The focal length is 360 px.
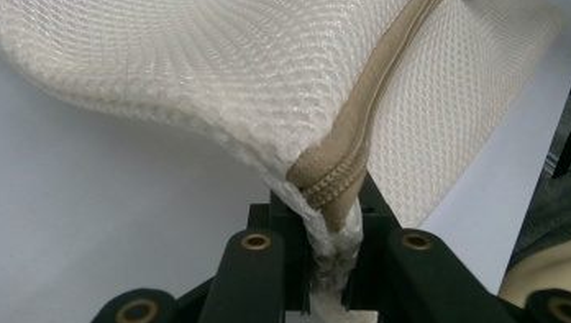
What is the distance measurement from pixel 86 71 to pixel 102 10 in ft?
0.135

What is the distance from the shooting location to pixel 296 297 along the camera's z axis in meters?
0.078

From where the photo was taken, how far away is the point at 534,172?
6.82 inches

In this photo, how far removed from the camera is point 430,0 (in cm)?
16.4

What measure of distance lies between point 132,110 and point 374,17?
0.082 m

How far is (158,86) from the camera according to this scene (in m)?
0.083

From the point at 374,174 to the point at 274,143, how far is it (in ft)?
0.209

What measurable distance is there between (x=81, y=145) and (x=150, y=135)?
2.6cm

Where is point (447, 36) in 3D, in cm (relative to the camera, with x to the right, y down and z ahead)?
(7.8, -6.0, 17.3)

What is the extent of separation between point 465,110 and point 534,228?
0.427 ft

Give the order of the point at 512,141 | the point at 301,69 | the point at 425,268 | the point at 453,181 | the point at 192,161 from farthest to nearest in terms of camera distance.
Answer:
the point at 512,141 > the point at 453,181 > the point at 192,161 > the point at 301,69 > the point at 425,268

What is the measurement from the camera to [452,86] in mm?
167

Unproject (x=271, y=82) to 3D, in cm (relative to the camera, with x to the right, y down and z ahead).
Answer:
(-0.3, -1.9, 8.5)

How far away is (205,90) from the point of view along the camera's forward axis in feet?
0.266

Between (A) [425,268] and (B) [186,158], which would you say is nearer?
(A) [425,268]

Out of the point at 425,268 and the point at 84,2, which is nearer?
the point at 425,268

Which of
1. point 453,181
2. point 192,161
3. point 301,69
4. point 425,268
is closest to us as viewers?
point 425,268

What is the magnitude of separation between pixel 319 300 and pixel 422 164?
0.080 meters

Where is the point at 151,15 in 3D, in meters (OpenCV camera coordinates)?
(-0.051, -0.055, 0.134)

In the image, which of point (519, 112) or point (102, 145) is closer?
point (102, 145)

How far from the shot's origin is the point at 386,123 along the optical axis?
14.3 cm

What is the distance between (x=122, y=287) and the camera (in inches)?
3.96

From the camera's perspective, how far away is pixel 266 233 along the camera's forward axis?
2.82 inches
